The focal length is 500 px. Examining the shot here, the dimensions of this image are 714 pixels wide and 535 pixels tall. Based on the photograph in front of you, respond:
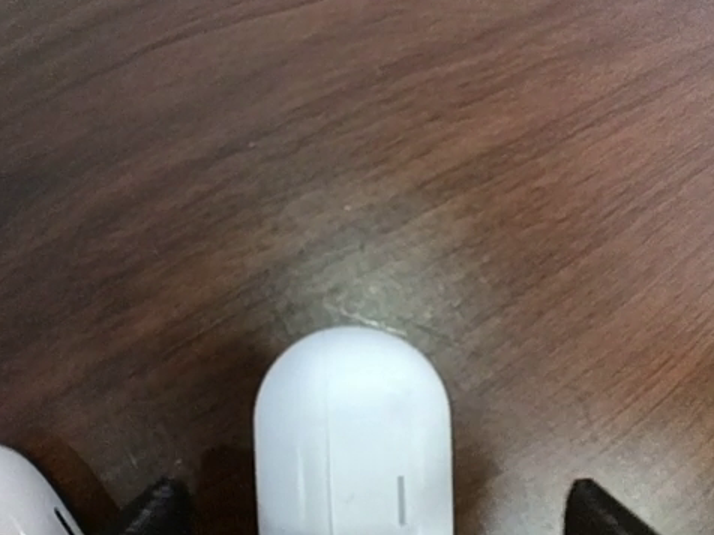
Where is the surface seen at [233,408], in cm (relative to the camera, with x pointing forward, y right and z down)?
(11.0, -2.8, 3.2)

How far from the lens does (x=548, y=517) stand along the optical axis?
0.112 m

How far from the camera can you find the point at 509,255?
0.408 ft

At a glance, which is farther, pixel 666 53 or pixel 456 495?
pixel 666 53

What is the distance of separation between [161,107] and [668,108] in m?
0.159

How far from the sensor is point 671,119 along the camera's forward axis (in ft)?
0.463

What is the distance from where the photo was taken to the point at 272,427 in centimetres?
9.1

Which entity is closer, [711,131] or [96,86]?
[96,86]

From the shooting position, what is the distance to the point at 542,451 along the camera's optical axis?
116mm

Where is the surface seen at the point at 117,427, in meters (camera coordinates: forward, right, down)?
(0.106, -0.056, 0.038)

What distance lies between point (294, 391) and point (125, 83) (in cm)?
9.5

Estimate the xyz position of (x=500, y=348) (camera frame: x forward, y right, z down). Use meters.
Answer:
(0.120, 0.035, 0.020)

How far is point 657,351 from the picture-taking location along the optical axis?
0.124 metres

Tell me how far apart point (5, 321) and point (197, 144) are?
0.068m

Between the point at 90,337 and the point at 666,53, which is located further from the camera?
the point at 666,53

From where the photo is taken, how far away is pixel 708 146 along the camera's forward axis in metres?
0.142

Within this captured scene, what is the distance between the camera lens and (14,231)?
0.111m

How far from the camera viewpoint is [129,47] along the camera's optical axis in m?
0.124

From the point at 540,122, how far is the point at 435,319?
0.065 meters

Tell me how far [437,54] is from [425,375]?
90 mm

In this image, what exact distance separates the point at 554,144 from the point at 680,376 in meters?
0.078
